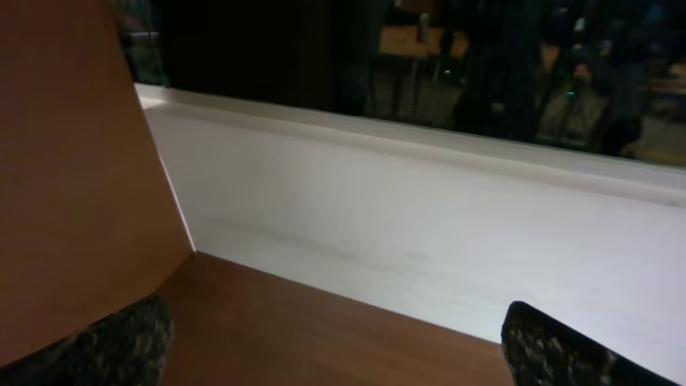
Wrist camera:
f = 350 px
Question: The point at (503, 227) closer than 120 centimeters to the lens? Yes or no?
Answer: yes

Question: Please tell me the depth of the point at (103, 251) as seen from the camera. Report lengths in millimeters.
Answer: The depth is 623 millimeters.

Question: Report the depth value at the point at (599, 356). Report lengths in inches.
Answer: I'd say 2.6 inches.

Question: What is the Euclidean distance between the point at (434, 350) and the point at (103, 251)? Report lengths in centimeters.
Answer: I get 63.5 centimeters.

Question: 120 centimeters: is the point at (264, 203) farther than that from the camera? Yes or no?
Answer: no

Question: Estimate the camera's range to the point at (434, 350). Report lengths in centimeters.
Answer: Looks like 65.2 centimeters.

